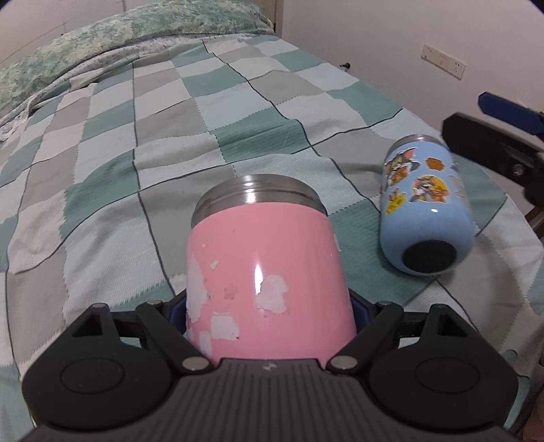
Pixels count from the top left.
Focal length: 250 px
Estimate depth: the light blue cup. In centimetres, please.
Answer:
15.0 centimeters
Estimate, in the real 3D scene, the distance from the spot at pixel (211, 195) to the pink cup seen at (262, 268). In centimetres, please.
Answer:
4.7 centimeters
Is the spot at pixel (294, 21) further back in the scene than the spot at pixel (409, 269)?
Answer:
Yes
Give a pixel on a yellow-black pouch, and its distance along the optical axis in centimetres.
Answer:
This image doesn't seem to have a yellow-black pouch in it.
